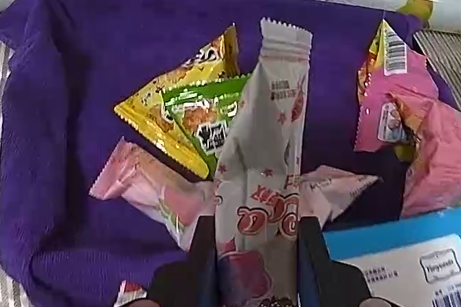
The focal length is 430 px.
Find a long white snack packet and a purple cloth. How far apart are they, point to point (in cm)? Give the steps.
Long white snack packet: at (257, 173), depth ≈ 10.3 cm
Purple cloth: at (85, 46), depth ≈ 29.0 cm
Offset in the image plane ≈ 14.3 cm
Depth offset = 29.0 − 10.3 = 18.7 cm
Total distance = √(offset in the image plane² + depth offset²) = √(14.3² + 18.7²) = 23.5 cm
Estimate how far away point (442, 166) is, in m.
0.241
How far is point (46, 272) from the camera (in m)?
0.171
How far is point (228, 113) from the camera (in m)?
0.230
